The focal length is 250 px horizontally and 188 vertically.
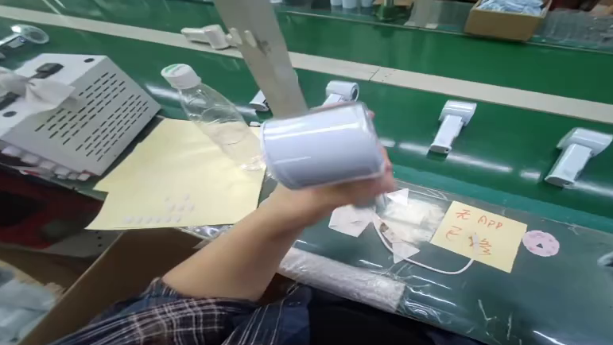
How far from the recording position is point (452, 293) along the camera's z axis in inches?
11.10

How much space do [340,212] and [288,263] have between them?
0.13 metres

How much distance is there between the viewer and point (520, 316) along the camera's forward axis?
0.24 m

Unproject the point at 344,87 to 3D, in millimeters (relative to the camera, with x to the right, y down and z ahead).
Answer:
(86, -240, 564)

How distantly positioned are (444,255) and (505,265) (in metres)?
0.09

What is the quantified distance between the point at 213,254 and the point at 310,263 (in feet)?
0.52

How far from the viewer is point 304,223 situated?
0.19m

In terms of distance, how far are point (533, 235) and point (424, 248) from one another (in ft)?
0.57

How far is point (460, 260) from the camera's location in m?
0.31

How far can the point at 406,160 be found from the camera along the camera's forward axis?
1.481ft

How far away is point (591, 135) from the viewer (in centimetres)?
35.5

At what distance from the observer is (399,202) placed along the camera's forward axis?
385mm

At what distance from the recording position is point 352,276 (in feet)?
1.06

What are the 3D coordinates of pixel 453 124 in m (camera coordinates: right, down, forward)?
(0.286, -0.126, 0.452)

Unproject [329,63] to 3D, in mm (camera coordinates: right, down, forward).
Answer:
(63, -350, 657)

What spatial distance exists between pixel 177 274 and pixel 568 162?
0.60m

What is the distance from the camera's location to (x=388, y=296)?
29.6cm
